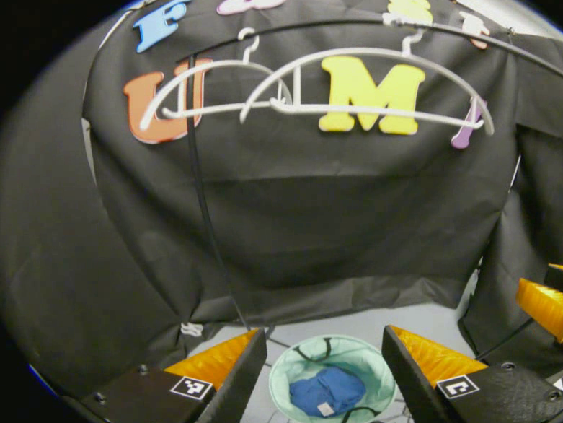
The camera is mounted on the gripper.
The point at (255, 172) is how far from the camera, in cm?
68.4 cm
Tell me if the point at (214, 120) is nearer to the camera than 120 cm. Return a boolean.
true
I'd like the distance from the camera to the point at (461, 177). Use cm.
67.0 cm
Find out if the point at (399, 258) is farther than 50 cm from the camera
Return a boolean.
true
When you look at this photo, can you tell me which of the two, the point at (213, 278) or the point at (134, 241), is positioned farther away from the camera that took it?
the point at (213, 278)
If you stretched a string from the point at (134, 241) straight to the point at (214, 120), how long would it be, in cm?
57.2 cm
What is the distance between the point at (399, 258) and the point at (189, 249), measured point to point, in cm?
86.1 cm
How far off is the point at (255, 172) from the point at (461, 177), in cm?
74.9 cm
